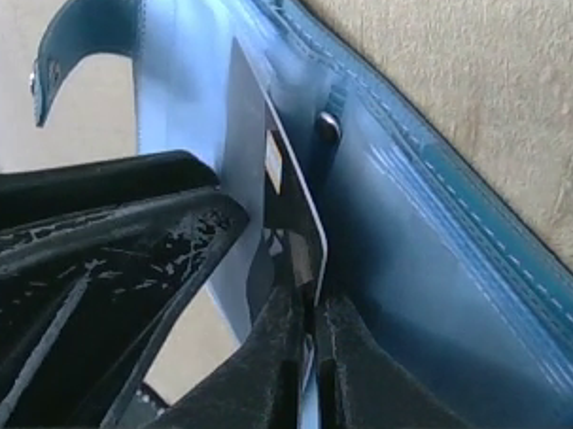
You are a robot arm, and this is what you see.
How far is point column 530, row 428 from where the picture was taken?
Approx. 10.9 centimetres.

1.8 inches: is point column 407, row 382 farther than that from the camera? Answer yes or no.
Yes.

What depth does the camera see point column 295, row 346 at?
Approx. 11.2 centimetres.

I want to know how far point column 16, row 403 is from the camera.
Approx. 15.1 centimetres.

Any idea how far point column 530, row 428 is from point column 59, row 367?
Approx. 9.5 centimetres.

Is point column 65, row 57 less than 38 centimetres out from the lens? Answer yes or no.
Yes.

